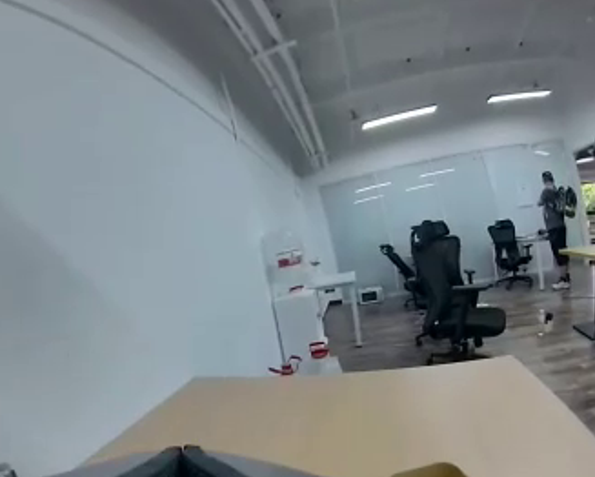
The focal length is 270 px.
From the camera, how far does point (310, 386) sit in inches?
27.59

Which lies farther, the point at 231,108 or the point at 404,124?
the point at 404,124

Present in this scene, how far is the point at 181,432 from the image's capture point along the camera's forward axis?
0.487 meters

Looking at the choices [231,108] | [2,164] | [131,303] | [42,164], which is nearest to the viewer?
[2,164]

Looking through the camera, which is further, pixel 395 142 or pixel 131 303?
pixel 395 142

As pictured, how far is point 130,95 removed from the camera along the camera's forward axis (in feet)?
3.026

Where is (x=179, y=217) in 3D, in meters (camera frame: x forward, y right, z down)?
(1.032, -0.453, -0.098)

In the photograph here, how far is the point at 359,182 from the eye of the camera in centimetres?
477.1

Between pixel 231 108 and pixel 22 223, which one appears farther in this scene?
pixel 231 108

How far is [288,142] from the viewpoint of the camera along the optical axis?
467.4cm

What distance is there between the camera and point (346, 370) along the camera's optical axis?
2.388 metres

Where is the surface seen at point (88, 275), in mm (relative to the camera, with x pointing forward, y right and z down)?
(531, -496, 70)

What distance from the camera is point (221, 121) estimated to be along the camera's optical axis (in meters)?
1.864

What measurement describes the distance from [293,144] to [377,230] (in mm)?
1928

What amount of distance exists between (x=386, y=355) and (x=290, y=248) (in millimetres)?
1534

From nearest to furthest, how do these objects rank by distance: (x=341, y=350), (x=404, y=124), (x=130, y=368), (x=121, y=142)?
(x=130, y=368) < (x=121, y=142) < (x=341, y=350) < (x=404, y=124)

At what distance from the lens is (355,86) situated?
445.9 centimetres

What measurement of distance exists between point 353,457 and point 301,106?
3450 millimetres

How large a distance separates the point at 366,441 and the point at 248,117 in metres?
2.753

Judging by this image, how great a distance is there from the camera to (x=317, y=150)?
14.671 ft

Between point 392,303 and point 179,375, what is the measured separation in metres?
4.514

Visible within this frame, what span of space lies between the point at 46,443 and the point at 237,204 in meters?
1.569

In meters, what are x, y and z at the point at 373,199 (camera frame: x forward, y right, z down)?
(4.754, 1.224, -0.633)
